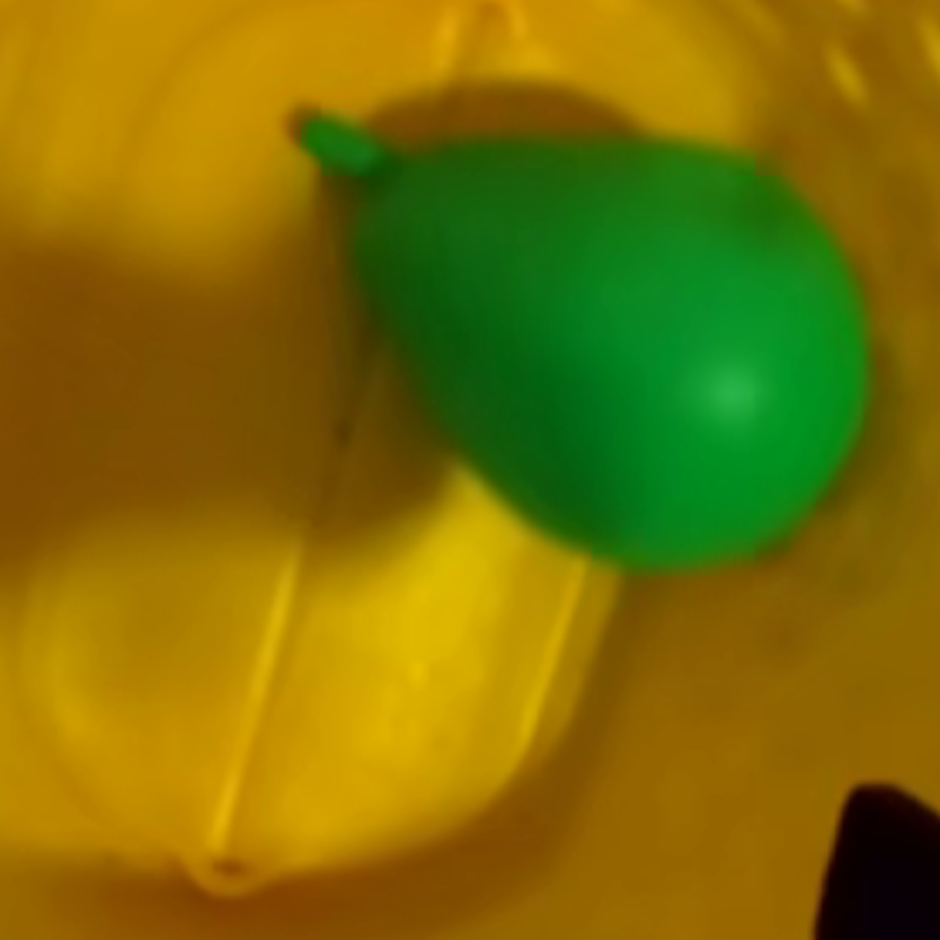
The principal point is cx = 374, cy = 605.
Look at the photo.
**Question:** Determine the vector, in meters, from the camera's origin to the pear, with components along x right, y down, z forward.
**Answer:** (0.030, -0.041, 0.162)

